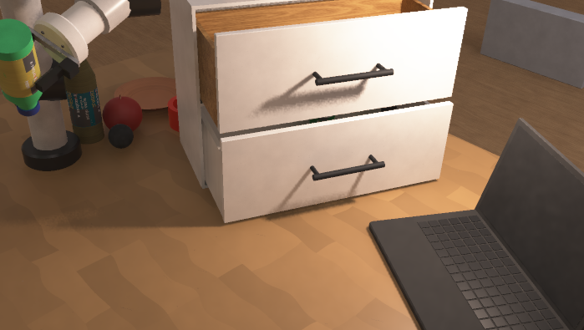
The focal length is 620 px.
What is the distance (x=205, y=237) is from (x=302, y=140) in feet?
0.750

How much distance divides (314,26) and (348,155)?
9.82 inches

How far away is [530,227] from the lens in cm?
96.1

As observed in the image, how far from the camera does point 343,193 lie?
1.117 m

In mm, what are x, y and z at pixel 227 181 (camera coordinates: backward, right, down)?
(-1009, -105, 27)

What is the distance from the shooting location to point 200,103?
105.7cm

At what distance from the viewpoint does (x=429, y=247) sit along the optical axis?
39.63 inches

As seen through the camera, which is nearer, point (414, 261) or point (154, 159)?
point (414, 261)

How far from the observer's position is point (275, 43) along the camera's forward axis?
0.922m

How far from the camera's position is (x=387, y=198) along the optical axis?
1.140 meters

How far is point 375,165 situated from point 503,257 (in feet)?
0.834

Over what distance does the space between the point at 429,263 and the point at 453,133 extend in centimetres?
180.1

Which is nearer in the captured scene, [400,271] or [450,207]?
[400,271]

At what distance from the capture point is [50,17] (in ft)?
2.659

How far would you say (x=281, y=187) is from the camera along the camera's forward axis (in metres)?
1.057

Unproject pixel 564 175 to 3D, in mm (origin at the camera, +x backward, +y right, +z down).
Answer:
(-904, 397, 15)

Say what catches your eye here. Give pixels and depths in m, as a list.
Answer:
- ball (120,136): 1.229 m
- bottle (84,105): 1.224 m
- plate (149,92): 1.471 m
